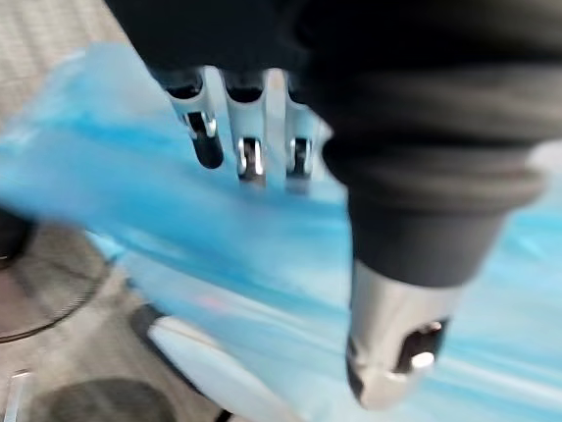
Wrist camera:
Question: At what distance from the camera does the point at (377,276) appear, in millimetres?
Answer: Roughly 62 millimetres from the viewpoint.

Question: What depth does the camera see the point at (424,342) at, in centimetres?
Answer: I'd estimate 6.6 centimetres.

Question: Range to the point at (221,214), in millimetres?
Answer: I'd estimate 171 millimetres.

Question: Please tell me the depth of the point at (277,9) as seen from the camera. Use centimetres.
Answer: That's 5.3 centimetres.

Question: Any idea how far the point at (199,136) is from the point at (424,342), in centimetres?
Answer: About 12.4 centimetres.

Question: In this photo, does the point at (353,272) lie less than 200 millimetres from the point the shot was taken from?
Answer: yes

